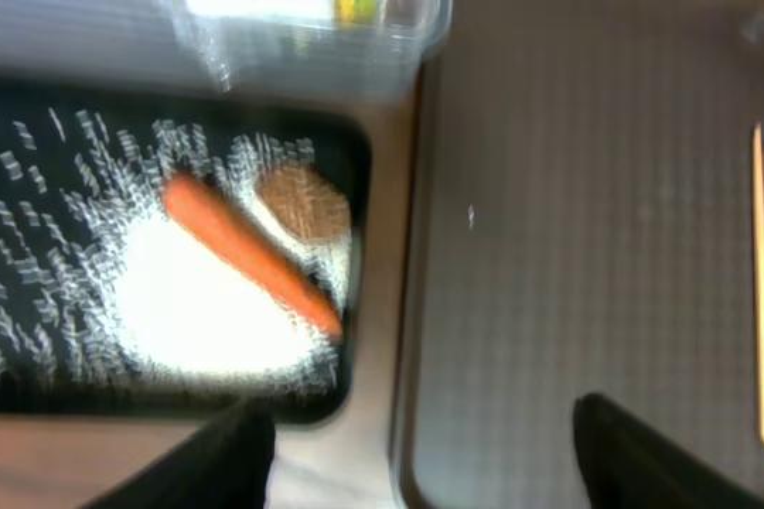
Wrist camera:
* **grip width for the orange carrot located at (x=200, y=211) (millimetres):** 24
